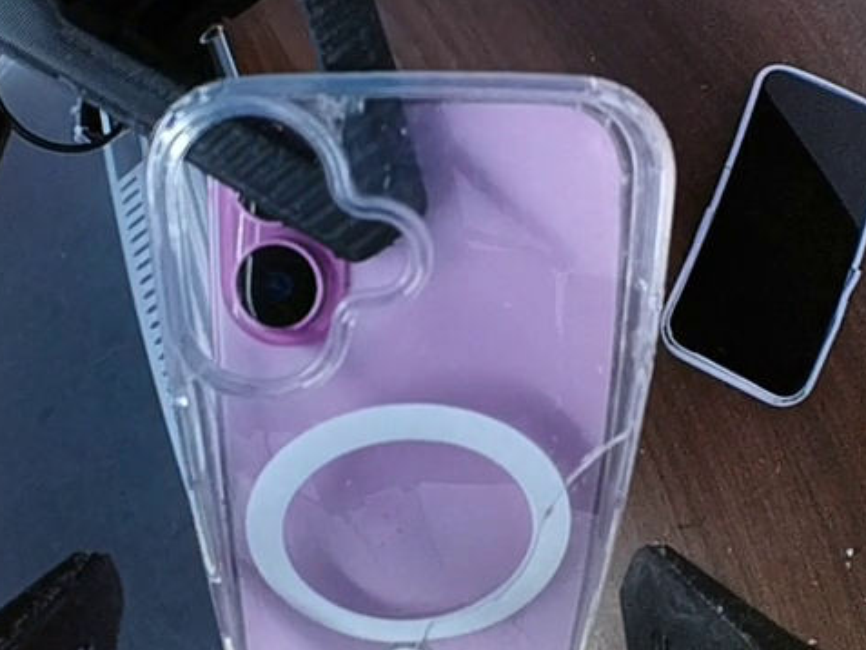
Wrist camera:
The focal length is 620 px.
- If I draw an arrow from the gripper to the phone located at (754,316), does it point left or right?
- right
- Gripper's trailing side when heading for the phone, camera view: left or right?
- left
